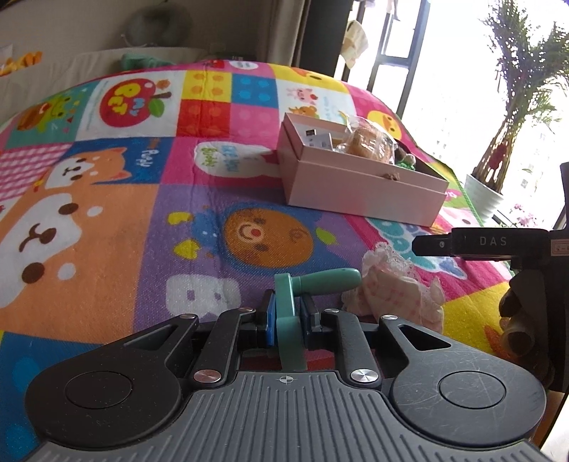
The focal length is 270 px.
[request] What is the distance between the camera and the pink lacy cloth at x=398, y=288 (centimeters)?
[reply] 15.3 centimeters
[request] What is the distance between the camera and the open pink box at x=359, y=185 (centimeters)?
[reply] 27.6 centimeters
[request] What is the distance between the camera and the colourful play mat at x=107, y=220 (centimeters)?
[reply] 19.9 centimeters
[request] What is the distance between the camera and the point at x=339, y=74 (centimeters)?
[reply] 342.7 centimeters
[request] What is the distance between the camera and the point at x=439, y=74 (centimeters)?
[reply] 195.7 centimeters
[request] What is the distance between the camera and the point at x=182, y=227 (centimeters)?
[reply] 21.6 centimeters
